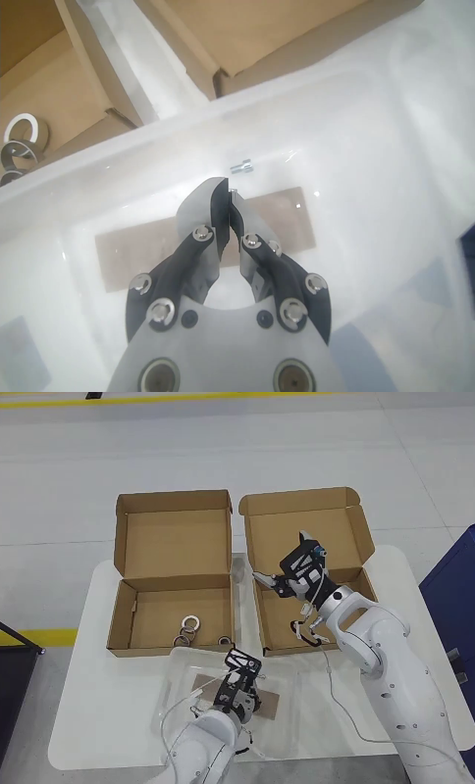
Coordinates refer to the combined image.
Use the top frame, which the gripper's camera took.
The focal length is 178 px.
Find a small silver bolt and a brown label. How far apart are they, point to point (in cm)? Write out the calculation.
Small silver bolt: pixel (241, 169), depth ≈ 18.1 cm
Brown label: pixel (279, 222), depth ≈ 17.5 cm
Difference in the image plane ≈ 6.4 cm
Depth difference = 18.1 - 17.5 = 0.6 cm
Straight-line distance = √(difference in the image plane² + depth difference²) = √(6.4² + 0.6²) = 6.4 cm
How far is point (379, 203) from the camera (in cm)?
17.5
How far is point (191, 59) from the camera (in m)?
0.134
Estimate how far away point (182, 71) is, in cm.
19.0
